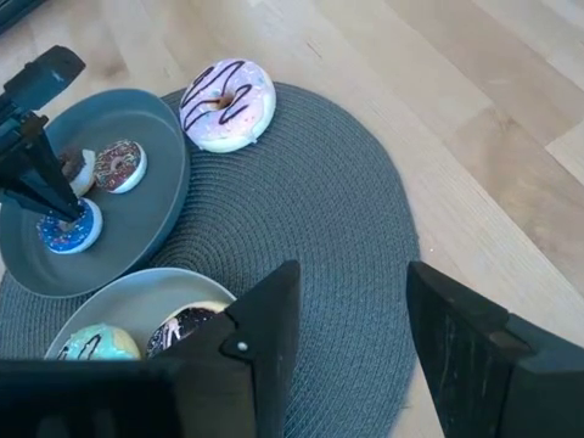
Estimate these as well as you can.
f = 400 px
[request] Which way would a fan aimed from the pink-iced donut located at (229, 99) at the blue mini donut located at (69, 237) push the air, right or left as seen by the camera?
[reply] left
[request] To crop the blue mini donut located at (69, 237) out of the photo while keeping the pink-iced donut located at (229, 99), which edge should you trim from: top or bottom?
[reply] bottom
[request] Would the pink-iced donut located at (229, 99) have to shift left in the image to move horizontally toward the blue mini donut located at (69, 237)?
[reply] yes
[request] If this photo were flipped upside down, would the blue mini donut located at (69, 237) appear below the pink-iced donut located at (229, 99)?
[reply] no
